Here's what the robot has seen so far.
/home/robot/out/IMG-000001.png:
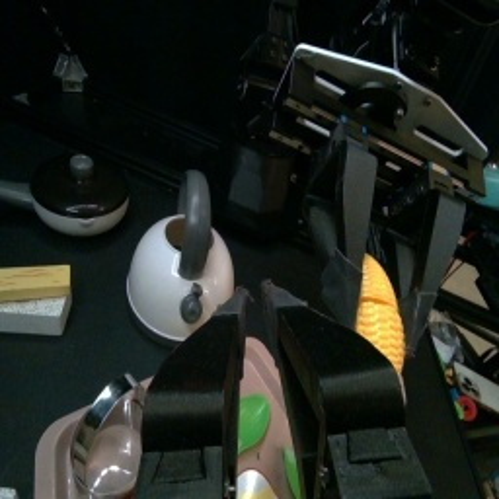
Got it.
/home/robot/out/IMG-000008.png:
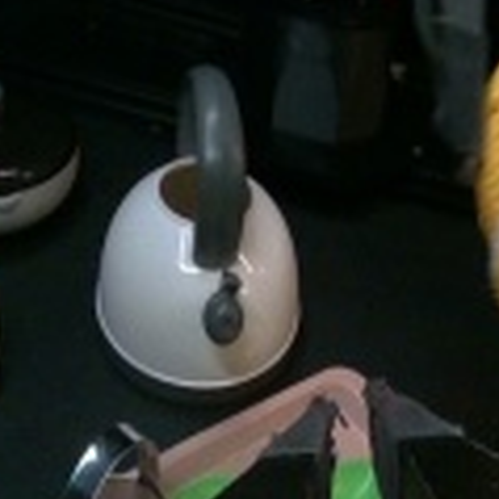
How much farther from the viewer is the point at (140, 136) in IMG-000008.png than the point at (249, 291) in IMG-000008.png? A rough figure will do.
21 cm.
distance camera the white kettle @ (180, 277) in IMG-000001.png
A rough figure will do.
29 cm.
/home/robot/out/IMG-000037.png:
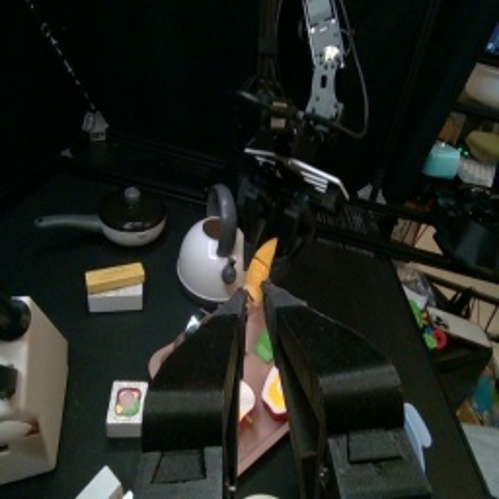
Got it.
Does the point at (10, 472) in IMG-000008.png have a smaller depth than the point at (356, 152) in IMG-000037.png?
Yep.
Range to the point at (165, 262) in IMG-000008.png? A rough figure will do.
36 cm.
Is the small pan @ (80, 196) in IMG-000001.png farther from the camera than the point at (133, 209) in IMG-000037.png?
Nope.
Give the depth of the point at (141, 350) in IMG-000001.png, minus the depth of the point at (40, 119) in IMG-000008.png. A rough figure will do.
-17 cm.
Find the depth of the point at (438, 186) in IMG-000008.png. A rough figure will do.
52 cm.
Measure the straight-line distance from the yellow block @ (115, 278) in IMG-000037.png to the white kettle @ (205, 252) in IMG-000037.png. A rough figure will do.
13 cm.
